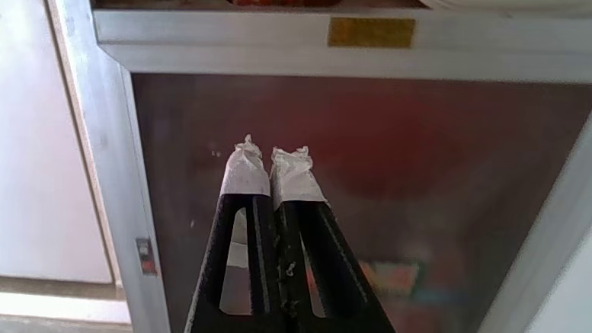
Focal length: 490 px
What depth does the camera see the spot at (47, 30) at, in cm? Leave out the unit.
77.5
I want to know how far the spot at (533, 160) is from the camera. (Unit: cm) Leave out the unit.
67.7
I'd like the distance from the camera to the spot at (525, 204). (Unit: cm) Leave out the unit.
72.3
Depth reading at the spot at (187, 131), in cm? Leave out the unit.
64.3
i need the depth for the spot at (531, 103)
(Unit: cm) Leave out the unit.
62.7
